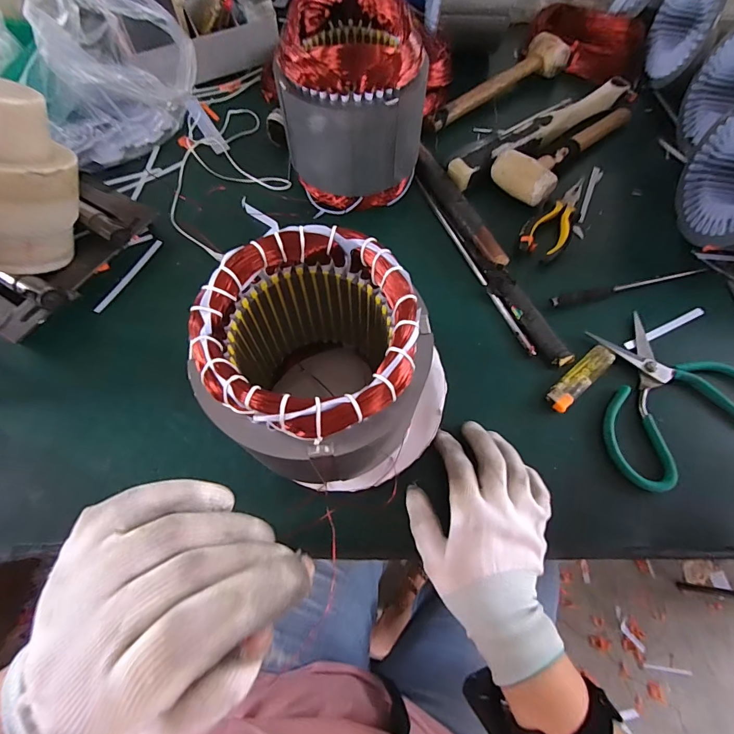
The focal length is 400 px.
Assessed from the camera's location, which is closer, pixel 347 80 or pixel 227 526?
pixel 227 526

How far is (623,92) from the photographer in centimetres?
58.3

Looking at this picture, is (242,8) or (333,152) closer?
(333,152)

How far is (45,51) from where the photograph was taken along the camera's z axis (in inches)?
16.04

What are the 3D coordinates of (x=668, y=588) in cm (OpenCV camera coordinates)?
(78.0, 57.3, 103.6)

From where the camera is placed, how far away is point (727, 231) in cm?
43.8

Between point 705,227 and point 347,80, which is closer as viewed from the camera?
point 347,80

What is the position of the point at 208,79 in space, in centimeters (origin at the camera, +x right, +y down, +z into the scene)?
(-23.7, -43.0, 59.8)

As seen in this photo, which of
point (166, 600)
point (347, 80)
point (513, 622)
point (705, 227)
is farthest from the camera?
point (705, 227)

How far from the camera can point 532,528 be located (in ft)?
1.068

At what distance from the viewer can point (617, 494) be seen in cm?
35.9

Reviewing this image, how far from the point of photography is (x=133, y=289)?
0.453 metres

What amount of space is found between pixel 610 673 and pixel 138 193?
1.360 m

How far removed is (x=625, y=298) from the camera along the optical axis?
17.51 inches

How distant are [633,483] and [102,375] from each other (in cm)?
52.6

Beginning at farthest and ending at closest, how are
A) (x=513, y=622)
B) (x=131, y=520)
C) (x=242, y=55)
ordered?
(x=242, y=55) > (x=513, y=622) > (x=131, y=520)

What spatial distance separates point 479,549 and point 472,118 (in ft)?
1.910

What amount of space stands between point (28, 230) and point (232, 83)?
0.391 m

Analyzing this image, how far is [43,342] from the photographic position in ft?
1.413

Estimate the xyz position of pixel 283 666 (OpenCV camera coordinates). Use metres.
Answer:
(-0.092, 0.330, 0.441)

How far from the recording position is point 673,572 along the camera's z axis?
1.052m

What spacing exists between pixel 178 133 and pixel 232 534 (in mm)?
585
